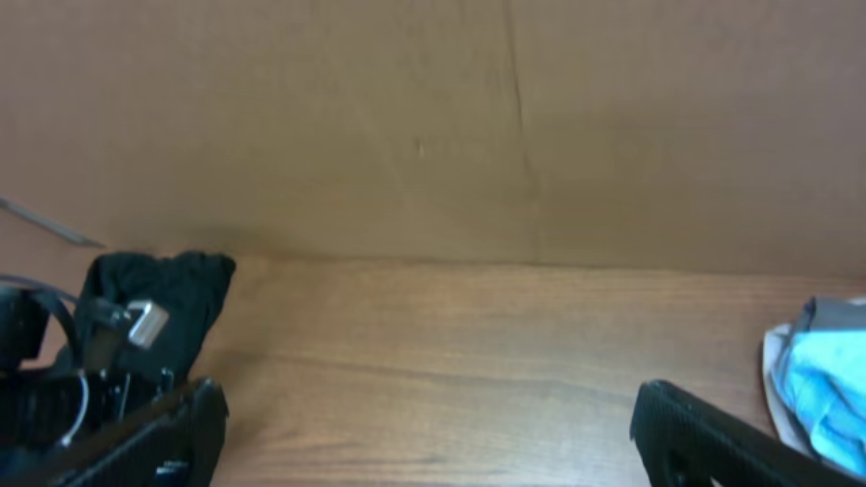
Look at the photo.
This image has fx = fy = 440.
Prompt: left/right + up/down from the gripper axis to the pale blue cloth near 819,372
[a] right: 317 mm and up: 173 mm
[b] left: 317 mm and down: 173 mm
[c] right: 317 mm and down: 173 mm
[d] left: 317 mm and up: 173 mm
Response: [c] right: 317 mm and down: 173 mm

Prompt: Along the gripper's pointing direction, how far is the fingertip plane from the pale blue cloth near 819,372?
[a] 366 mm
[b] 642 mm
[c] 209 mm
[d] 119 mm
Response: [c] 209 mm

